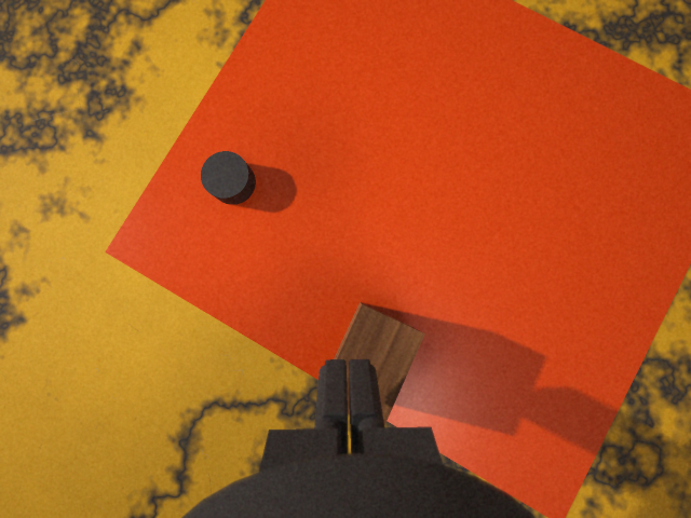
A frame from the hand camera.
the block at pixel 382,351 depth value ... 14.5cm
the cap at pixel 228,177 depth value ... 18.1cm
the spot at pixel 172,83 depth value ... 20.1cm
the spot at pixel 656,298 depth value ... 18.5cm
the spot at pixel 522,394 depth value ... 18.1cm
